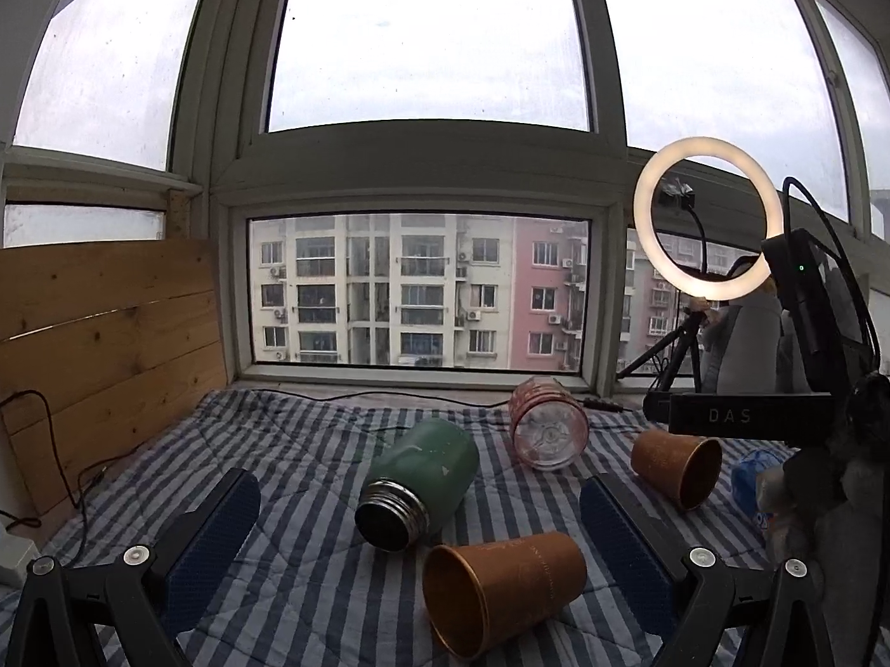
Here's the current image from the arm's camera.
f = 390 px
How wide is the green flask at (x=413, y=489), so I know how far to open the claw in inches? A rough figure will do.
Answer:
approximately 3 inches
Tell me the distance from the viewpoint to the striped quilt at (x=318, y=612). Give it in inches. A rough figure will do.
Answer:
approximately 8 inches
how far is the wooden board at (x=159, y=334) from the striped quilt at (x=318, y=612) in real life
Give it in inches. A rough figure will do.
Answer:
approximately 18 inches
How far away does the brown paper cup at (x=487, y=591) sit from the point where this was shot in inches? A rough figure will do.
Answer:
approximately 6 inches
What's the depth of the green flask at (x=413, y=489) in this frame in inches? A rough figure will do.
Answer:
approximately 10 inches
